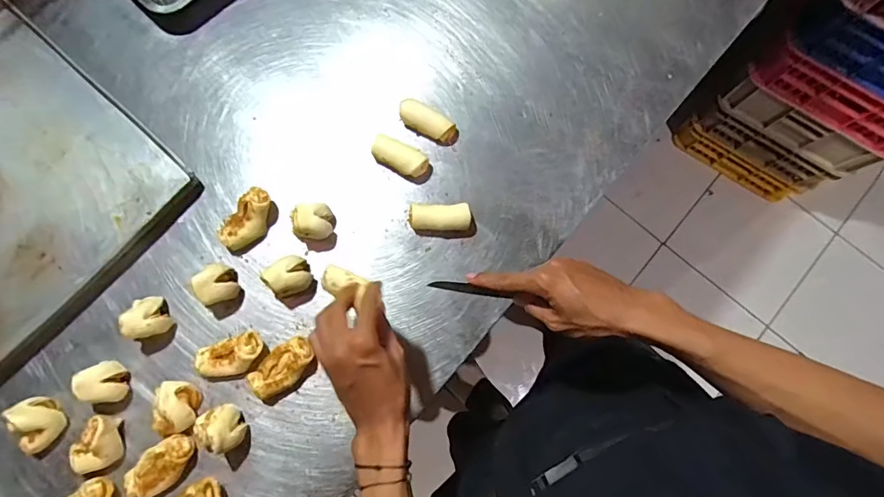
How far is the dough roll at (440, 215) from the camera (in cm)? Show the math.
Endpoints: (408, 217), (472, 217)
Actual span ≈ 8.9 cm
Span in pixels = 472 - 408 = 64 px
Focal length ≈ 450 px
Depth = focal length * actual span / span in pixels = 450 * 8.9 / 64 = 62.6 cm
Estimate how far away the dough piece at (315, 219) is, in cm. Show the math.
Endpoints: (291, 221), (335, 221)
Actual span ≈ 6.1 cm
Span in pixels = 335 - 291 = 44 px
Depth = focal length * actual span / span in pixels = 450 * 6.1 / 44 = 62.4 cm
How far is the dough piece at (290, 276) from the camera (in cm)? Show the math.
Endpoints: (270, 289), (308, 264)
Actual span ≈ 6.2 cm
Span in pixels = sqrt((308 - 270)^2 + (289 - 264)^2) = 45 px
Depth = focal length * actual span / span in pixels = 450 * 6.2 / 45 = 62.0 cm
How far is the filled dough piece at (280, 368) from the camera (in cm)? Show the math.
Endpoints: (255, 395), (310, 342)
Actual span ≈ 10.0 cm
Span in pixels = sqrt((310 - 255)^2 + (395 - 342)^2) = 76 px
Depth = focal length * actual span / span in pixels = 450 * 10.0 / 76 = 59.2 cm
